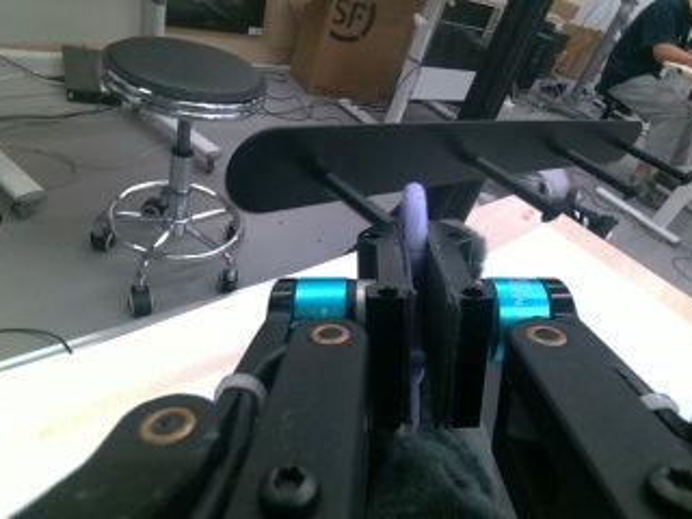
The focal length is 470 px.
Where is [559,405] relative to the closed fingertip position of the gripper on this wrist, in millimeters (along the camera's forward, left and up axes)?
(-56, -12, -11)

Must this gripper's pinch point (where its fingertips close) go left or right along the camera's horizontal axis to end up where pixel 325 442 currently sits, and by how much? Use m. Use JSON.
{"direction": "left", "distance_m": 0.017}

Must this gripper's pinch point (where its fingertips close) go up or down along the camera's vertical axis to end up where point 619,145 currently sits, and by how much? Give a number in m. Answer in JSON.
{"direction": "up", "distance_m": 0.068}

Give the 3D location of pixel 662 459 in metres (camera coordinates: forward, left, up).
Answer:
(0.049, -0.034, -0.022)

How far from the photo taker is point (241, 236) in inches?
54.78

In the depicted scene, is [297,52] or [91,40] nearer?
[91,40]

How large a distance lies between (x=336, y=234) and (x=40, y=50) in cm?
147.9

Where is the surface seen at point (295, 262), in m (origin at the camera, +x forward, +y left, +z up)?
(1.392, 0.148, -0.010)

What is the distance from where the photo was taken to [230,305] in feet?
1.139

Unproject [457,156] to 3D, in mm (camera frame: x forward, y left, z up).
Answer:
(170, -41, 38)

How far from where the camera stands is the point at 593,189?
101.87 inches

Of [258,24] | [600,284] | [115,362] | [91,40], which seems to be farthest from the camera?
[258,24]

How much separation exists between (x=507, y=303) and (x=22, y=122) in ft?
6.090

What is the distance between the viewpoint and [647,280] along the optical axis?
559 millimetres

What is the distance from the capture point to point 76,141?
1541 mm

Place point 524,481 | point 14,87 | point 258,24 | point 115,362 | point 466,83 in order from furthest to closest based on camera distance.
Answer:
point 258,24 > point 466,83 > point 14,87 > point 115,362 > point 524,481

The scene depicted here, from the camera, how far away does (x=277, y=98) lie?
2.328 m

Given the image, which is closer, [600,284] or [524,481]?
[524,481]

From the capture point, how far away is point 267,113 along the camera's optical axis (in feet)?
7.006

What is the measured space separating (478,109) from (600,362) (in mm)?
1323

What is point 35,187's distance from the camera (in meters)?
1.225

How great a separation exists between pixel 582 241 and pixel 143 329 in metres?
0.521

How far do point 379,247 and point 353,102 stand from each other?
2598 millimetres

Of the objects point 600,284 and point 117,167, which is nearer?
point 600,284

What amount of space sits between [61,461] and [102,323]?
0.906 meters

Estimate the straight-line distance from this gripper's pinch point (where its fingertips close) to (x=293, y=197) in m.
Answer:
0.053

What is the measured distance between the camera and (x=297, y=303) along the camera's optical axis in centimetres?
9.1
